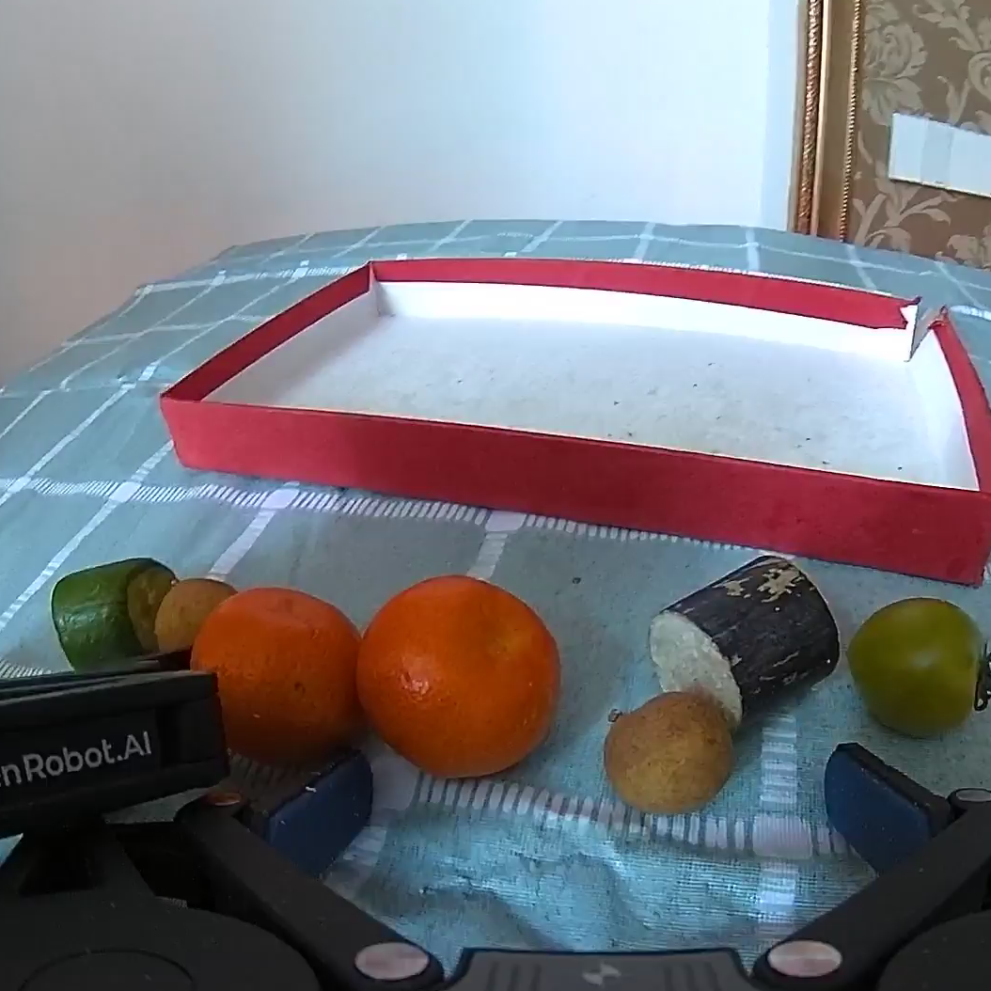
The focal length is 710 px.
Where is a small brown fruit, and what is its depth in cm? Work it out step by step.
Position in the image: (666, 755)
Edges: (612, 785), (728, 727)
Size in the image = √((728 - 612)² + (785 - 727)²) = 130 px
Physical size ≈ 2.6 cm
Distance from the camera = focal length · physical size / size in the image = 710 · 2.6 / 130 = 14.2 cm
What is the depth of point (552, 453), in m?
0.207
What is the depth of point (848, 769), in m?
0.123
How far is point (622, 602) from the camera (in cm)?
19.8
